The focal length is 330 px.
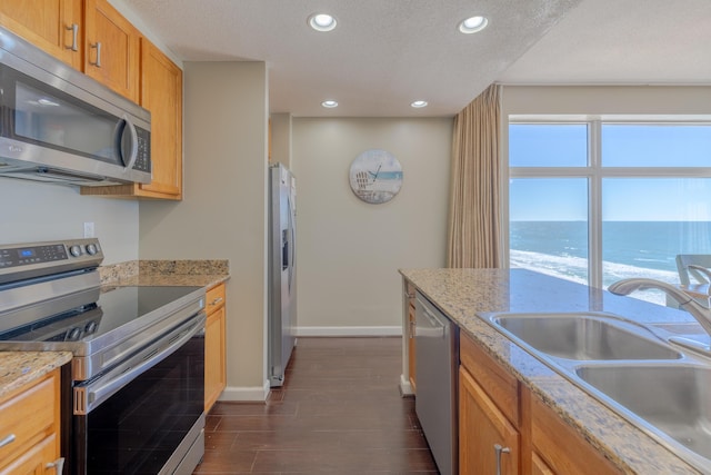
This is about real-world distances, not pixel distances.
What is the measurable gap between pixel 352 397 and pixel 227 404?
2.91 feet

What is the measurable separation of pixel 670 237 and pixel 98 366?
538 cm

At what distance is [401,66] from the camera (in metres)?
2.52

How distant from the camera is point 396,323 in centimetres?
382

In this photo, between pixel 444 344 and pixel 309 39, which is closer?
pixel 444 344

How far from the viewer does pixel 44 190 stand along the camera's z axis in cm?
167

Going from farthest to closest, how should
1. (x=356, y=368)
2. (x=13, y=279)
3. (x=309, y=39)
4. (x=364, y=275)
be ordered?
(x=364, y=275)
(x=356, y=368)
(x=309, y=39)
(x=13, y=279)

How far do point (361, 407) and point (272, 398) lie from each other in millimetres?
656

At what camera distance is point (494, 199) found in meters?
3.54

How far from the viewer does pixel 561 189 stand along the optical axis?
388cm

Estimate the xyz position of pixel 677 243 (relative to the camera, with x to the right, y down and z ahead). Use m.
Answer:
(3.78, 0.07, 3.92)

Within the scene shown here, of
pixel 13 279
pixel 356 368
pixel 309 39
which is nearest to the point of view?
pixel 13 279

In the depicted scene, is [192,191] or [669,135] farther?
[669,135]

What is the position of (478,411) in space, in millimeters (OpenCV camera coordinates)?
(425, 600, 1155)

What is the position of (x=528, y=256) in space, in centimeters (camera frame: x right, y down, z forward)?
(202, 22, 391)

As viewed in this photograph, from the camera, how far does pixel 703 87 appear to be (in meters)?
3.64

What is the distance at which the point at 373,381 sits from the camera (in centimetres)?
269

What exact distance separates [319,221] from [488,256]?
1.88 m

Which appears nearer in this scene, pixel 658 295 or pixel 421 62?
pixel 421 62

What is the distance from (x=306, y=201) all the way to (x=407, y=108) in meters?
1.48

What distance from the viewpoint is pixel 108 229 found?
2111 millimetres

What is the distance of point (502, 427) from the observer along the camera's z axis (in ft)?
3.17

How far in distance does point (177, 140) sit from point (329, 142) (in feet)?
5.88
